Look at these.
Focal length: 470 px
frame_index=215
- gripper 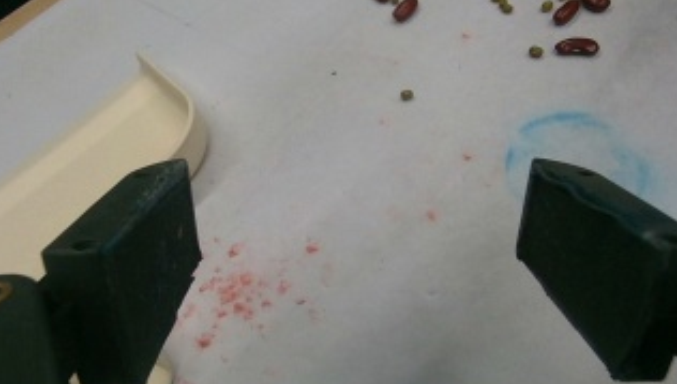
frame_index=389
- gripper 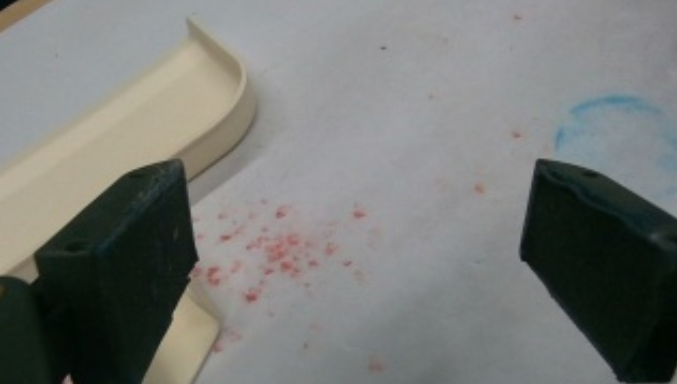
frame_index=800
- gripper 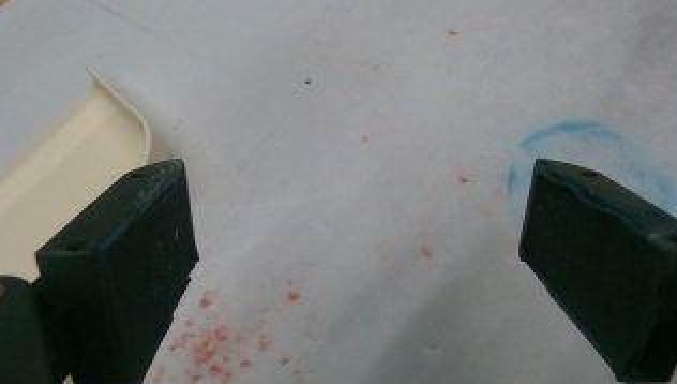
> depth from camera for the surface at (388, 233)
~155 mm.
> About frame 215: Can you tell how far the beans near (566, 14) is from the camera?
~207 mm.
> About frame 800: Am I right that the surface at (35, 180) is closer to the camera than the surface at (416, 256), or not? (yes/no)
No.
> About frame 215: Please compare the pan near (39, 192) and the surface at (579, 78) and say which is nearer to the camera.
The surface at (579, 78).
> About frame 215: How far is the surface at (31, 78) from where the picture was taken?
~310 mm.
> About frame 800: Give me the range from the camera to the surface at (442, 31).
~198 mm.
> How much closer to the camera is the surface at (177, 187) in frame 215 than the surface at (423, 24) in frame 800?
103 mm.
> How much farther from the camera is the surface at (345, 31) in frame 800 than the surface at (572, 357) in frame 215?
86 mm.
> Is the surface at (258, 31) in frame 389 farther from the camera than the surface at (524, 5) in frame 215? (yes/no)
Yes.
